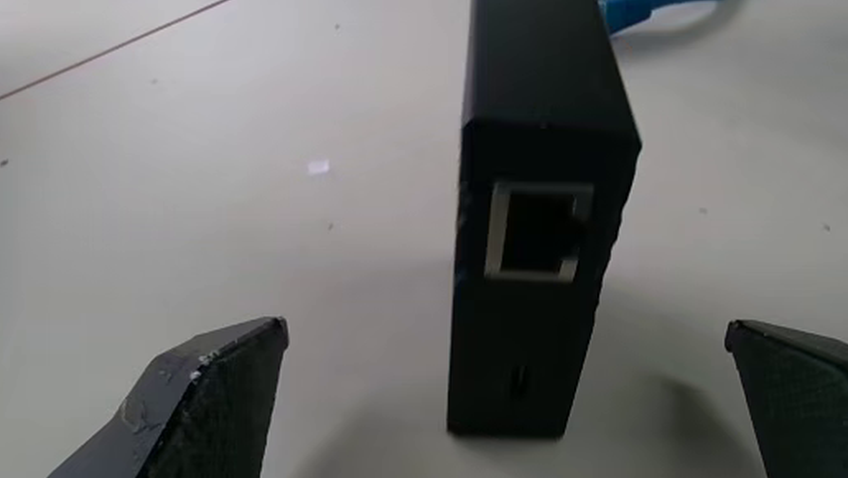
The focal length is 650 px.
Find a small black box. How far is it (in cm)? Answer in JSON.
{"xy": [552, 145], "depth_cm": 7.4}
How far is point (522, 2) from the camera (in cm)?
9.8
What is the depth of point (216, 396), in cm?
7.5
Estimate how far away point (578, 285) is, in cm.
8.5
